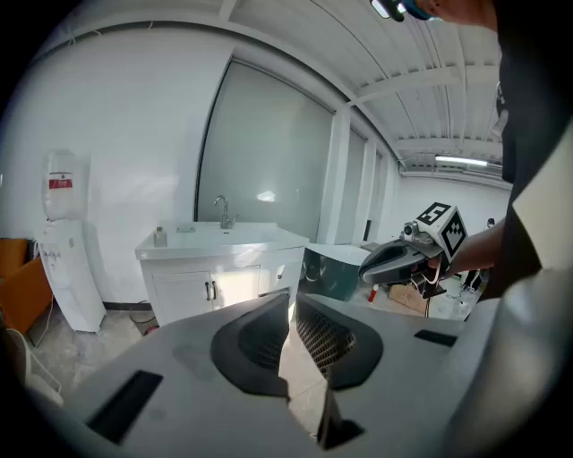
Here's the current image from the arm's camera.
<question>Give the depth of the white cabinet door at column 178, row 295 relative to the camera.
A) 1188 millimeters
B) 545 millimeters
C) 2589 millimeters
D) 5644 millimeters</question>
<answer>B)</answer>
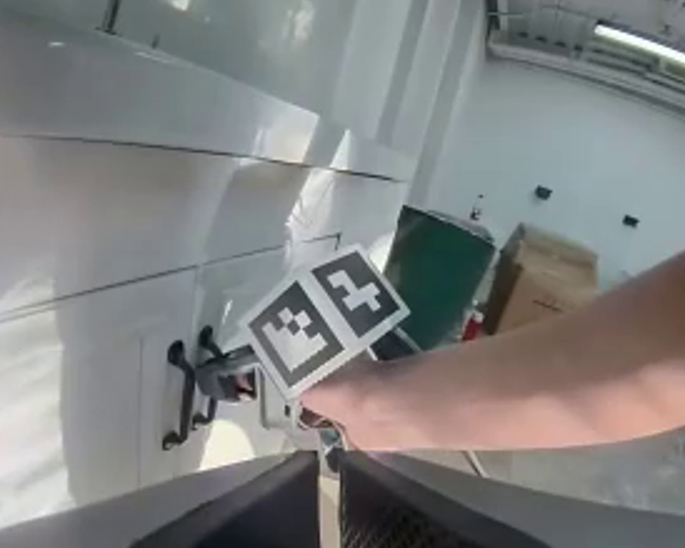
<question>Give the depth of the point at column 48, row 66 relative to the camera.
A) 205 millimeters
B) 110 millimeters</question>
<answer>B)</answer>
